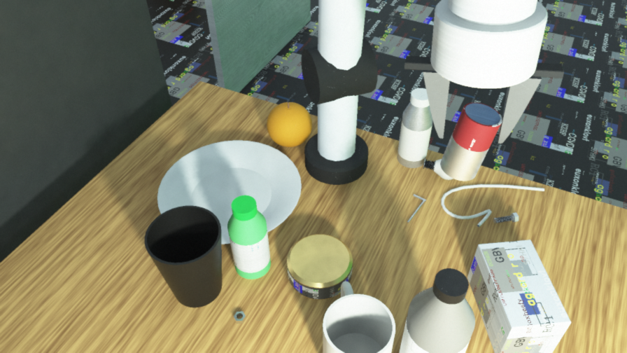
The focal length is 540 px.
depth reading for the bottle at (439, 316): 49 cm.
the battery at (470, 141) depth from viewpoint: 44 cm.
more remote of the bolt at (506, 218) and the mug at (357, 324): The bolt.
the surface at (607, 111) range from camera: 227 cm.
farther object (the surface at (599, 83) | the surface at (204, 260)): The surface at (599, 83).
